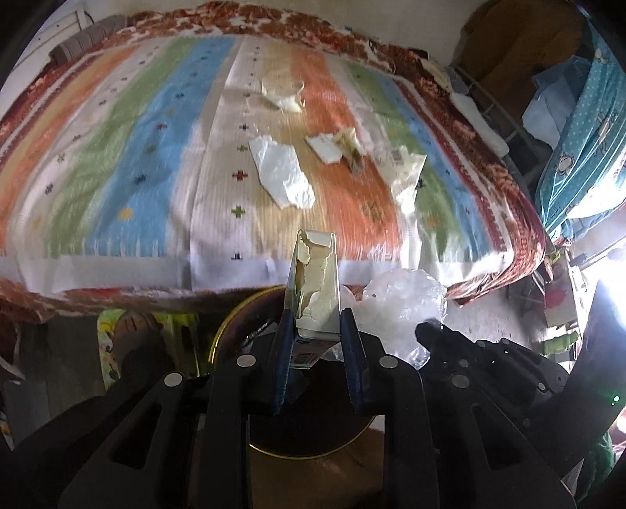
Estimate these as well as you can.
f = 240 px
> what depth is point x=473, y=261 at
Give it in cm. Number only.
42.0
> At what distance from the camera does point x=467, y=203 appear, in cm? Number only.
46.7
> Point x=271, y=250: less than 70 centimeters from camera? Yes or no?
Yes
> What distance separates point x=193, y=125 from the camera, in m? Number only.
0.307
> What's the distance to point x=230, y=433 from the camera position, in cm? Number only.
4.4
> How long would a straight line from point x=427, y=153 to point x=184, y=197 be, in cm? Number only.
54.2
